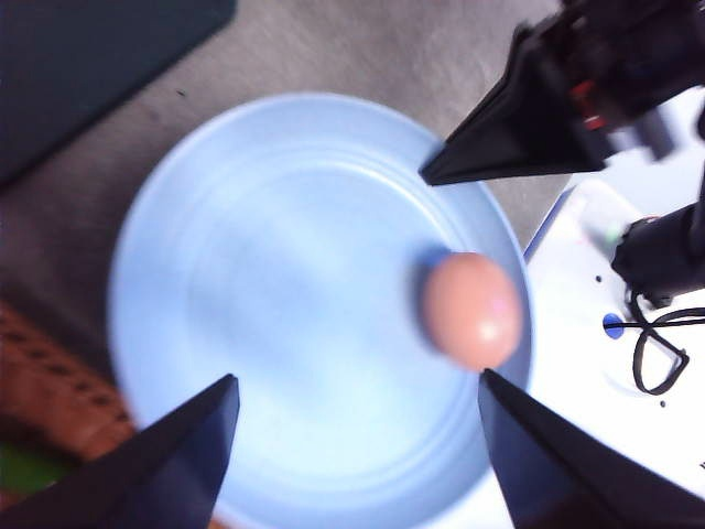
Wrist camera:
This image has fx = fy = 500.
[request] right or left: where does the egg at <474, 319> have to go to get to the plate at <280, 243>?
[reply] left
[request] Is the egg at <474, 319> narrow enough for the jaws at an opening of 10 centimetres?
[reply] yes
